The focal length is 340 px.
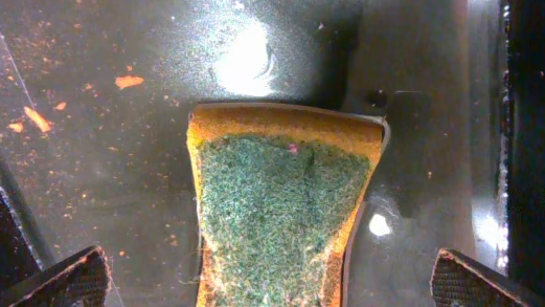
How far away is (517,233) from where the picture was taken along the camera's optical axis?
0.106 metres

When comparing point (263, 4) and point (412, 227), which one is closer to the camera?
point (263, 4)

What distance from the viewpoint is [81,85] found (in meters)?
0.110

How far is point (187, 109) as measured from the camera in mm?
110

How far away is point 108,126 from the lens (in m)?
0.115

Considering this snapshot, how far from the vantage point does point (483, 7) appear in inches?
3.63

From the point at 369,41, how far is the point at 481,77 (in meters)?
0.034

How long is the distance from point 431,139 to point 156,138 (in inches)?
3.56

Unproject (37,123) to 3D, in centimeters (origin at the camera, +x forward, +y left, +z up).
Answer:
(11.6, 8.2, 1.1)

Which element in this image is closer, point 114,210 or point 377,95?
point 377,95

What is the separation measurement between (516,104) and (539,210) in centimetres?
3.0

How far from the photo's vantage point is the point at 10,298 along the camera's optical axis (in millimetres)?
65

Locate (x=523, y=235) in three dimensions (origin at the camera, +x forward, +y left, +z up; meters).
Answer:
(0.104, -0.076, -0.025)

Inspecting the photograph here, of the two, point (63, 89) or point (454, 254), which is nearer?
point (454, 254)

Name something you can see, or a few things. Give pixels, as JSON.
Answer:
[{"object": "green-and-yellow sponge", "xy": [277, 217]}]

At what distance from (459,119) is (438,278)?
0.155 ft

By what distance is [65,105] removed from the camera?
11.3 cm

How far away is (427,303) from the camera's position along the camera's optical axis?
0.432 feet
